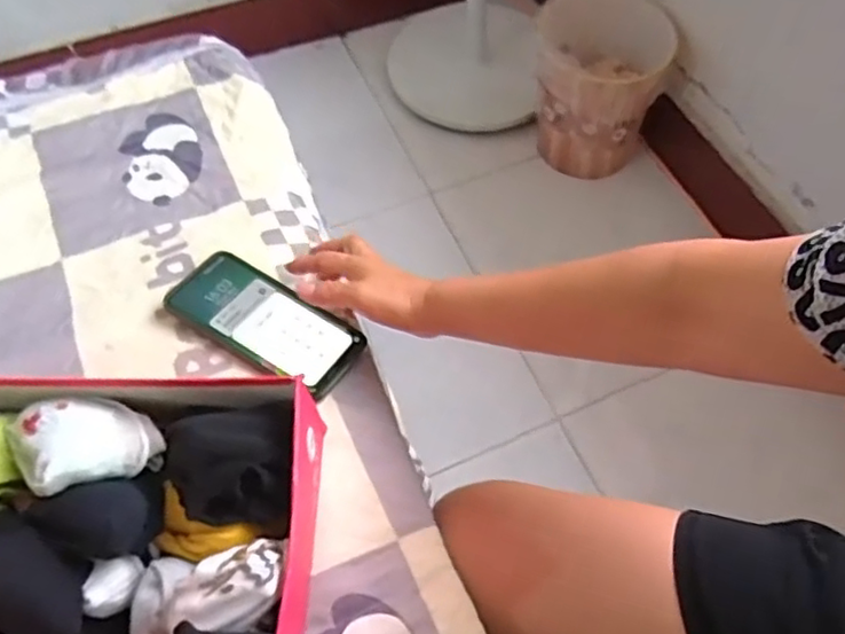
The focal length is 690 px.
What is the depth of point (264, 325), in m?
0.60
